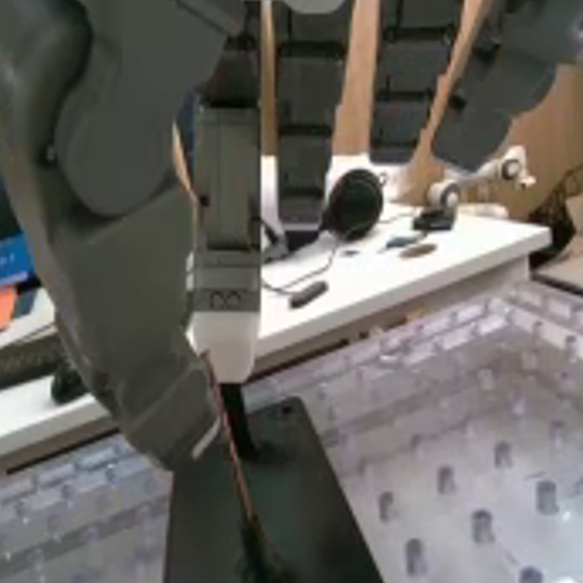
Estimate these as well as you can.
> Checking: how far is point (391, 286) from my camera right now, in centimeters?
Approximately 62.1 cm
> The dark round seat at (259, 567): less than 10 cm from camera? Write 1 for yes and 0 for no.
0
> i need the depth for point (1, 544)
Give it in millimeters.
Approximately 223 mm
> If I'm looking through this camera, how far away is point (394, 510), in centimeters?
Approximately 17.1 cm
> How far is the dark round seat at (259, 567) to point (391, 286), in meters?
Approximately 0.502 m
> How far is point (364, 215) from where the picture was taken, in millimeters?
Approximately 883 mm
